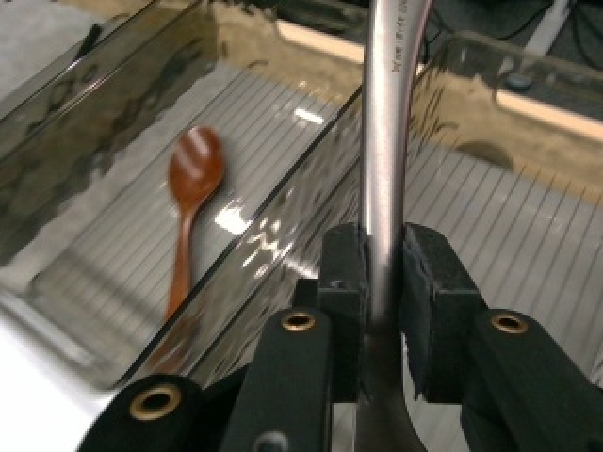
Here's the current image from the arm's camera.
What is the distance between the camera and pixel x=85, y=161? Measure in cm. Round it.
32cm.
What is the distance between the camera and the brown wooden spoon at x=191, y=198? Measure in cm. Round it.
29cm.
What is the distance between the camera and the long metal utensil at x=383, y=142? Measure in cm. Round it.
9cm.
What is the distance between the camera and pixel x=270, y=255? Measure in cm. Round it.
22cm.
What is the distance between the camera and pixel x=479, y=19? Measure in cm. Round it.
137cm.
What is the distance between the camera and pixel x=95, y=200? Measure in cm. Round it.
32cm.
